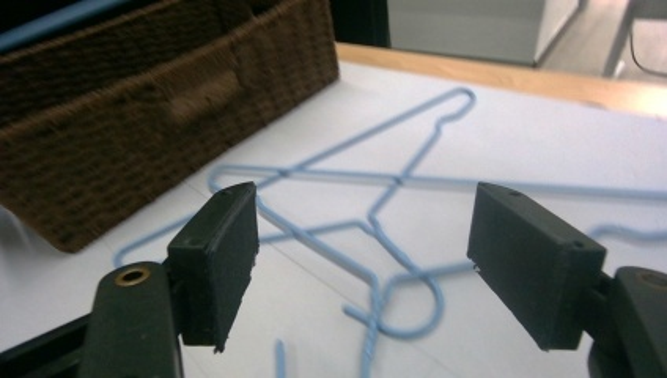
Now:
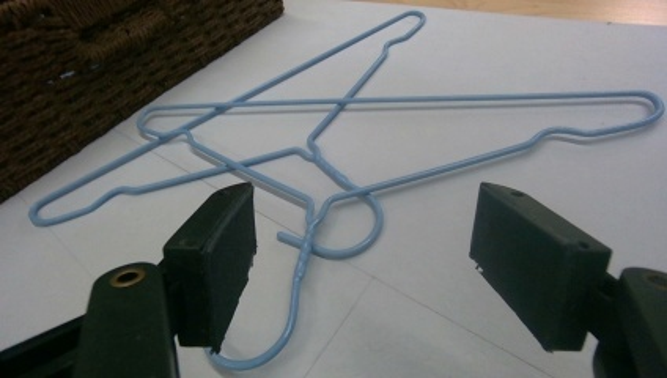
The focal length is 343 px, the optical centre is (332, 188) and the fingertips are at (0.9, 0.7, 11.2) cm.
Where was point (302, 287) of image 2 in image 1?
[371, 366]
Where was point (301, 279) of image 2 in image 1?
[370, 358]
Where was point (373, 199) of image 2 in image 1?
[434, 281]
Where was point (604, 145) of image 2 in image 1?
[660, 249]
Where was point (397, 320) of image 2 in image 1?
out of view
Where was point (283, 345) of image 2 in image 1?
out of view
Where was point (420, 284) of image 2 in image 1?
[482, 374]
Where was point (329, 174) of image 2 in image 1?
[390, 251]
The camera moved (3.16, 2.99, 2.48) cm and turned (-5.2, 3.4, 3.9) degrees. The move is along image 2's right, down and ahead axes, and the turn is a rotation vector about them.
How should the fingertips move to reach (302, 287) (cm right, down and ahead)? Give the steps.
In image 1: (371, 366)
Lens distortion: small
Corrected for the turn = (371, 366) rotated by (5.2, -3.4, -3.9) degrees = (360, 325)
Shift in x = 360 - 302 = 58 px
Pixels from centre = 360 - 332 = 28 px
Depth = (focal length * move right - pixels from centre * move ahead) / shift = (343 * 3.16 - 28 * 2.48) / 58 = (1083.88 - 69.44) / 58 = 1014.44 / 58 = 17.5 cm
Right of the camera = (x - centre x) * depth / focal length = (302 - 332) * 17.5 / 343 = -1.5 cm
Down from the camera = (y - centre y) * depth / focal length = (287 - 188) * 17.5 / 343 = 5.1 cm
Offset = (right, down, depth) - fingertips = (-1.5, 5.1, 17.5) - (0.9, 0.7, 11.2) = (-2.4, 4.4, 6.3) cm
Would the fingertips close on that exact spot? no
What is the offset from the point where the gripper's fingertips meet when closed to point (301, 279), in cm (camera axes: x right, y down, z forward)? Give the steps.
In image 1: (370, 358)
Lens distortion: small
Corrected for the turn = (370, 358) rotated by (5.2, -3.4, -3.9) degrees = (358, 318)
Shift in x = 358 - 301 = 57 px
Pixels from centre = 358 - 332 = 26 px
Depth = (focal length * move right - pixels from centre * move ahead) / shift = (343 * 3.16 - 26 * 2.48) / 57 = (1083.88 - 64.48) / 57 = 1019.4 / 57 = 17.9 cm
Right of the camera = (x - centre x) * depth / focal length = (301 - 332) * 17.9 / 343 = -1.6 cm
Down from the camera = (y - centre y) * depth / focal length = (279 - 188) * 17.9 / 343 = 4.7 cm
Offset = (right, down, depth) - fingertips = (-1.6, 4.7, 17.9) - (0.9, 0.7, 11.2) = (-2.5, 4.0, 6.7) cm
Would the fingertips close on that exact spot? no
